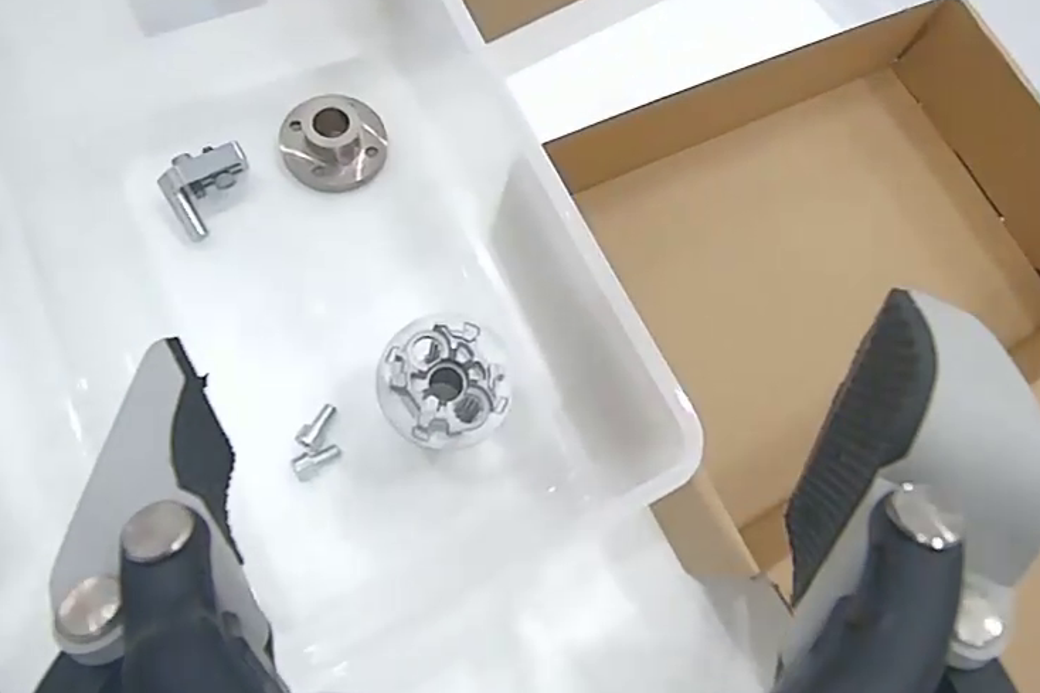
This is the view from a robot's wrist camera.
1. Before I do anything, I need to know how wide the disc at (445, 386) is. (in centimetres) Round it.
6 centimetres
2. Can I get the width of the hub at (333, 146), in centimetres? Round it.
6 centimetres
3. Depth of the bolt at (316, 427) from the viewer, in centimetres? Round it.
32 centimetres
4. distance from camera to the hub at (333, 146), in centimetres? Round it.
35 centimetres
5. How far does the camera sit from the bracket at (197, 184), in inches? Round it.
13 inches
